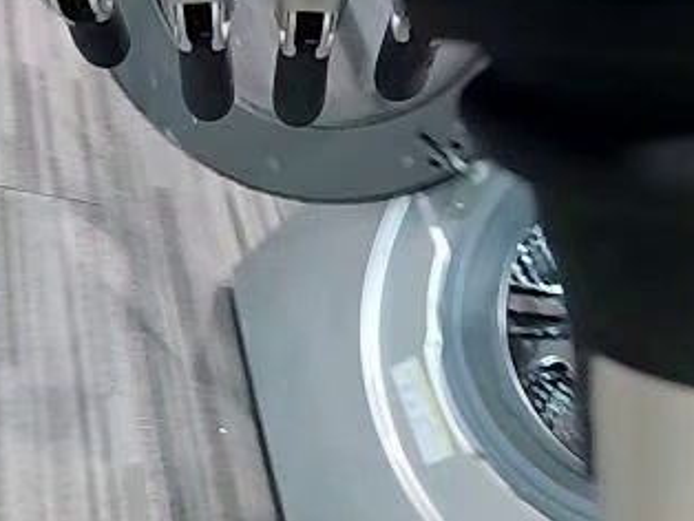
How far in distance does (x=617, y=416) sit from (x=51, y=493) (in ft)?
1.882

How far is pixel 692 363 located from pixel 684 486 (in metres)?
0.015

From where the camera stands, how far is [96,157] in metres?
0.760

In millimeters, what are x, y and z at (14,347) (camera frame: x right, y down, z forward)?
(-297, 78, 586)

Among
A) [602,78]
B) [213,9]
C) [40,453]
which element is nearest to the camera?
[602,78]

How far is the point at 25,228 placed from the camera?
0.653 metres

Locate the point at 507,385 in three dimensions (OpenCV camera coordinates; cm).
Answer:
(12.7, 10.1, 58.8)

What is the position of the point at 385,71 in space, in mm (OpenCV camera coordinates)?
(8, -43, 156)

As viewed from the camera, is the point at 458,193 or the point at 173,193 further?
the point at 173,193

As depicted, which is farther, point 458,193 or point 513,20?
point 458,193

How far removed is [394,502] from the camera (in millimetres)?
645

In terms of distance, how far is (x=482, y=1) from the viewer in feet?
0.210

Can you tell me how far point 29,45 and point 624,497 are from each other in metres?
0.851

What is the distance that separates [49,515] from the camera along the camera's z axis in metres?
0.542

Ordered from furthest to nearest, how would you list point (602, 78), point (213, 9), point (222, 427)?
1. point (222, 427)
2. point (213, 9)
3. point (602, 78)

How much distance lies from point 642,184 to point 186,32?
11.5cm

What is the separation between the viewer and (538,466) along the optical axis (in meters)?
0.563

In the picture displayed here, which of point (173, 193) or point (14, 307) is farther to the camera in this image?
point (173, 193)

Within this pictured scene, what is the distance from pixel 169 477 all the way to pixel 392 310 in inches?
10.23

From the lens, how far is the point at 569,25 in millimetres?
60

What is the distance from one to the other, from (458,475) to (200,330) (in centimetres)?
30.3

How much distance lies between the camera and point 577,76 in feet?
0.205

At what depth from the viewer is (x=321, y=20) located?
139mm
